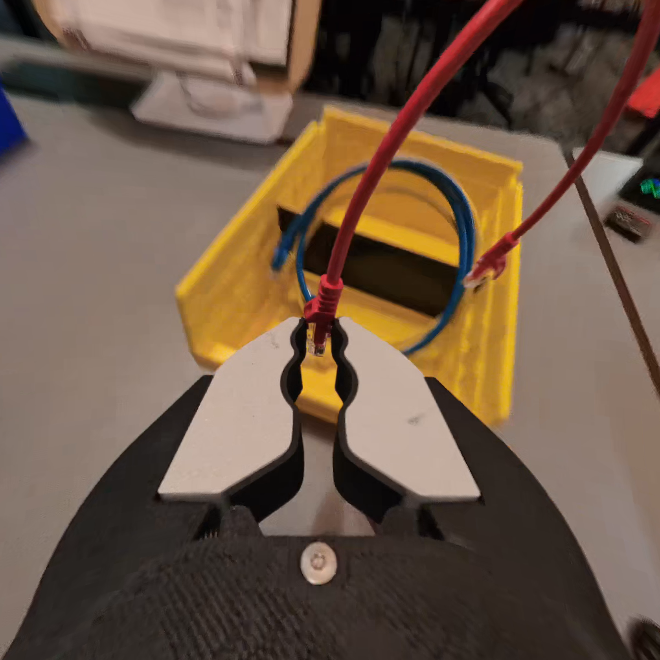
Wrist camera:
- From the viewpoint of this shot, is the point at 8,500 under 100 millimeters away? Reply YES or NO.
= NO
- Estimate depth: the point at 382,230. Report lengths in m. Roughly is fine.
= 0.41
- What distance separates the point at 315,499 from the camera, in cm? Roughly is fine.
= 24
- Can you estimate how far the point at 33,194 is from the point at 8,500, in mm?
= 351
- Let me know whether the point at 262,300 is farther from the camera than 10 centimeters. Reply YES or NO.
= YES
